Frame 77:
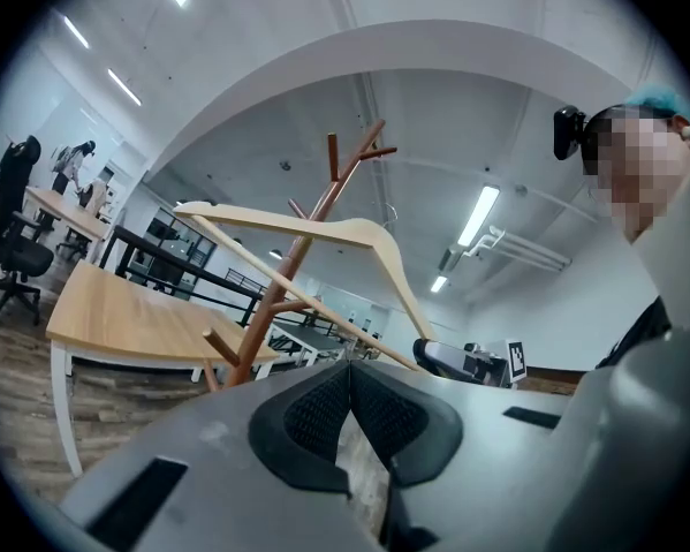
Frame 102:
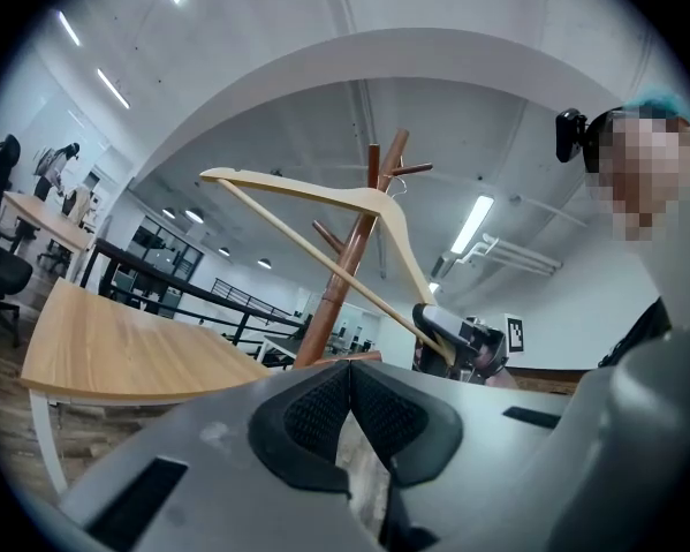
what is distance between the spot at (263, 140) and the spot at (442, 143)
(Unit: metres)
2.76
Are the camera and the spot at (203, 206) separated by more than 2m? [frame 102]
Yes
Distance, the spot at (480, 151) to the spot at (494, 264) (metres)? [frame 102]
2.12
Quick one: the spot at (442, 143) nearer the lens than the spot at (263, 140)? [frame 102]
Yes
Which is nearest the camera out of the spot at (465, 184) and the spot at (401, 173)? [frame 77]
spot at (465, 184)
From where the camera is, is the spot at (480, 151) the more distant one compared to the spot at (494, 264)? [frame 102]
No
